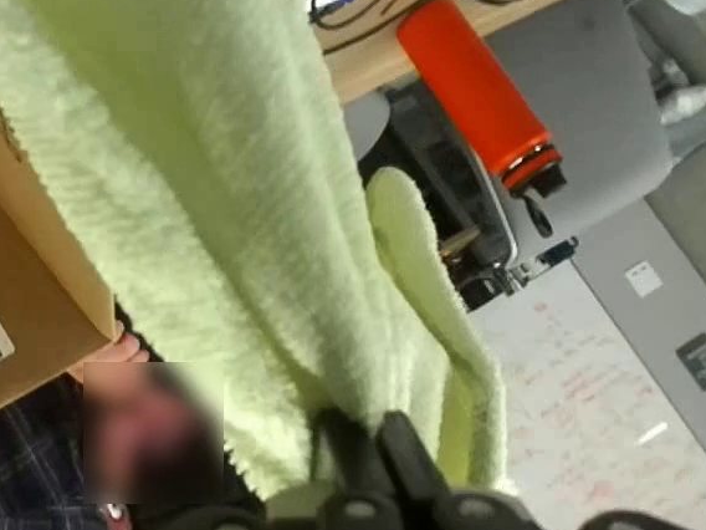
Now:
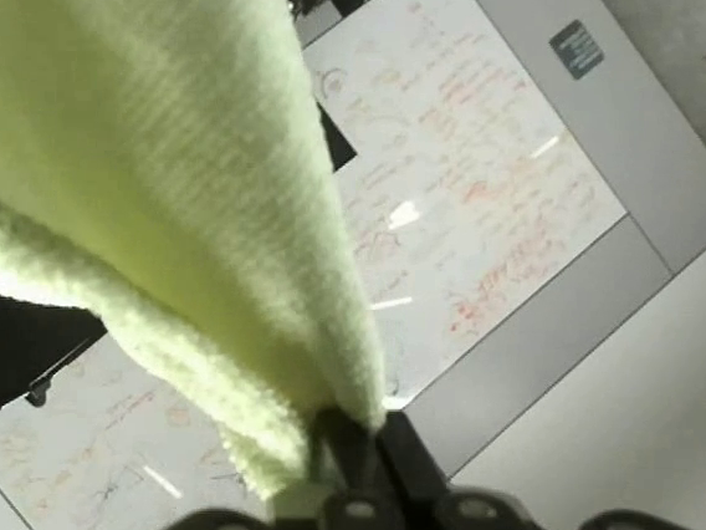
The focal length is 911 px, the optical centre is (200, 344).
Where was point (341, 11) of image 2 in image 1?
[469, 305]
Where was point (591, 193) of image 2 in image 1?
out of view
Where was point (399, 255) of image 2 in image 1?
out of view
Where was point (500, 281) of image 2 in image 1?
out of view
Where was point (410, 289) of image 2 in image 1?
out of view
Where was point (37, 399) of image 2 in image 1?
out of view
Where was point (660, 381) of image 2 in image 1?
out of view
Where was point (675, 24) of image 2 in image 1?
out of view
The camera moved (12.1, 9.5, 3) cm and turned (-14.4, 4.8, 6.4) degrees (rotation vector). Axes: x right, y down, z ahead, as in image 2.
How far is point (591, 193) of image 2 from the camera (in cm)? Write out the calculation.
Same point in image 1: out of view, so can't triangulate
Estimated depth ≈ 301.5 cm
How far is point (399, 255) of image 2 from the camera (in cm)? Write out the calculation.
Same point in image 1: out of view, so can't triangulate
Estimated depth ≈ 290.7 cm
